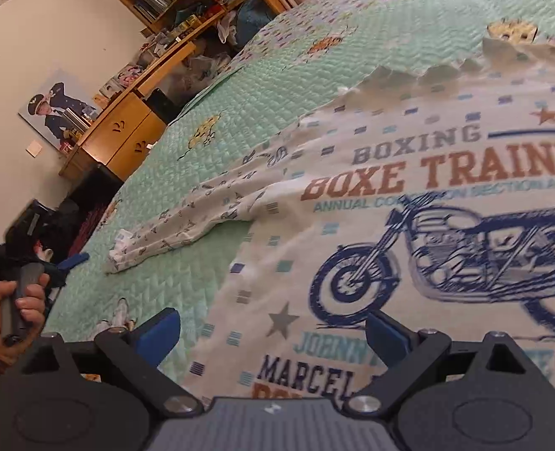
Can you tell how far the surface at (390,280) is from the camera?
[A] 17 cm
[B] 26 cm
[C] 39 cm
A
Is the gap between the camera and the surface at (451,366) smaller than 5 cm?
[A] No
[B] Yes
A
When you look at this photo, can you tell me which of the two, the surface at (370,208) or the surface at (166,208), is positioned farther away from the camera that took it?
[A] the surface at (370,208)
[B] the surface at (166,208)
B
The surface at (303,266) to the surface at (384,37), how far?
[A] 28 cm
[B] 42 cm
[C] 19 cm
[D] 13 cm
B
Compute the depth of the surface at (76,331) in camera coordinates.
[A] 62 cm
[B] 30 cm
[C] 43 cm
C
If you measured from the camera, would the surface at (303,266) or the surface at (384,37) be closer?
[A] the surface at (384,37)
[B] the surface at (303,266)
B
